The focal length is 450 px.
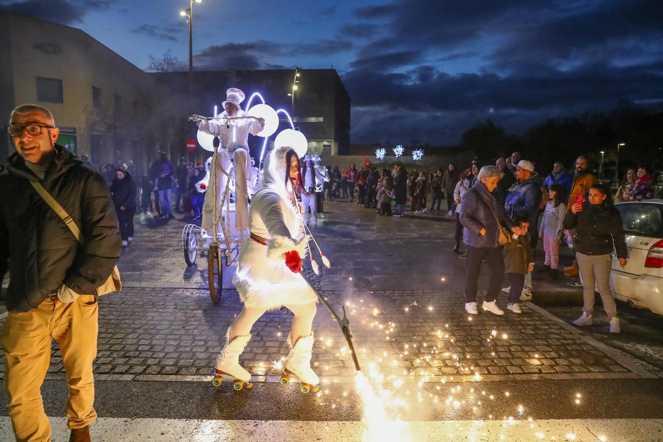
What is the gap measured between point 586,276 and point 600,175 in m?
35.7

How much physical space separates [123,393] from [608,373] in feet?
13.5

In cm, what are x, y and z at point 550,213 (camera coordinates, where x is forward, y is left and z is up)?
(716, -346, 12)

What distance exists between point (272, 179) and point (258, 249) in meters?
0.54

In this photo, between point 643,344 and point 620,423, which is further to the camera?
point 643,344

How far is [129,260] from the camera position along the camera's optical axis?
27.5 feet

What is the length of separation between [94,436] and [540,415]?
3095 millimetres

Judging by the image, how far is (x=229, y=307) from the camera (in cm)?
581

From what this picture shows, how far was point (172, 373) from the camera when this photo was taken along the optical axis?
12.9 ft

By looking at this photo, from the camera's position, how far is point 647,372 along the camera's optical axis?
402cm

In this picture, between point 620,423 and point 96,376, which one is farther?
point 96,376

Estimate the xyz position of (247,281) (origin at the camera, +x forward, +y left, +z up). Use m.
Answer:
(3.39, 0.63, -0.45)

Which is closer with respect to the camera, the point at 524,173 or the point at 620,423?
the point at 620,423

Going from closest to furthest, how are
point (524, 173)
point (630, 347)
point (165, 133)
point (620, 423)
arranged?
point (620, 423), point (630, 347), point (524, 173), point (165, 133)

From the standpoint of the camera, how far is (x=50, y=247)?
2510 millimetres

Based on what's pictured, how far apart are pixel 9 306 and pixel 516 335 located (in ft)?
14.9

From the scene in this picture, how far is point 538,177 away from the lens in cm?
631

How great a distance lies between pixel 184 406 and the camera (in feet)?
11.2

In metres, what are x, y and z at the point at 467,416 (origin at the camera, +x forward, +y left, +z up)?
(3.29, -0.99, -1.42)

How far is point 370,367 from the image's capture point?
408 centimetres

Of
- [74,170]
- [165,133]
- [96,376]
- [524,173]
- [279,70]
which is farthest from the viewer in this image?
[279,70]

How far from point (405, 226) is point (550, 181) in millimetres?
4711

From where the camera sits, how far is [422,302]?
6.05m
